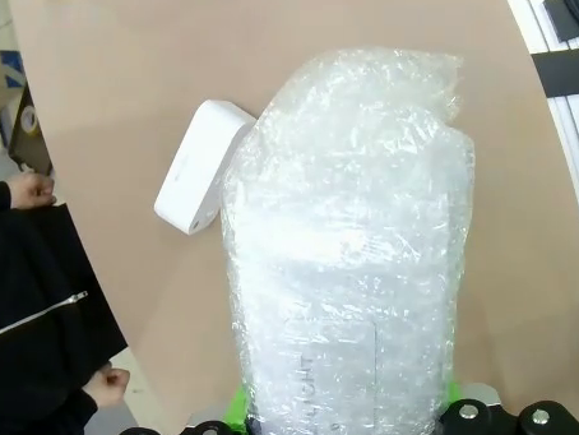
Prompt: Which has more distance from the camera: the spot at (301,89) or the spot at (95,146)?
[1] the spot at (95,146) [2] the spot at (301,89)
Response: 1

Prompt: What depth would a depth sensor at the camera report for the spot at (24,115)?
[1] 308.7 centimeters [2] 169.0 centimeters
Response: 2

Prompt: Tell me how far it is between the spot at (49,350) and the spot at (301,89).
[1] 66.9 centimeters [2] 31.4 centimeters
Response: 1

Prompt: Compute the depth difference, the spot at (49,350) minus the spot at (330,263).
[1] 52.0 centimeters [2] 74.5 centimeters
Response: 1

